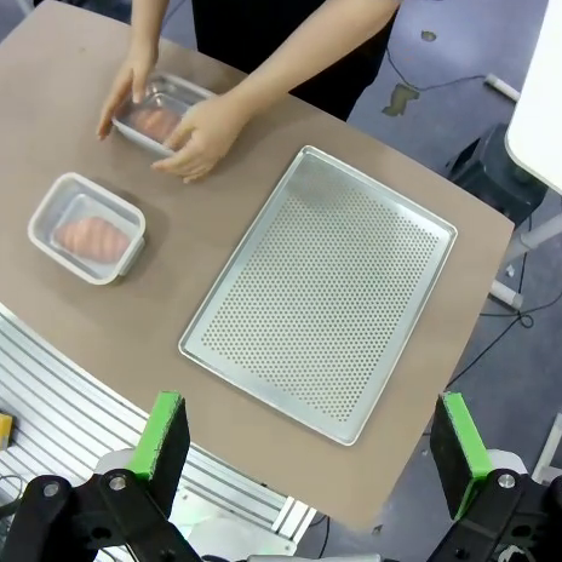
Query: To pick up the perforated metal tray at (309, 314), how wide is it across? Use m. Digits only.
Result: 0.31
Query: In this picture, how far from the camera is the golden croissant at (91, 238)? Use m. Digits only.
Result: 0.64
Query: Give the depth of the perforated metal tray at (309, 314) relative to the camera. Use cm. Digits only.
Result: 68
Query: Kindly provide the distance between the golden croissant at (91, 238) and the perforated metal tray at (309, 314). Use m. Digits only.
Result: 0.37
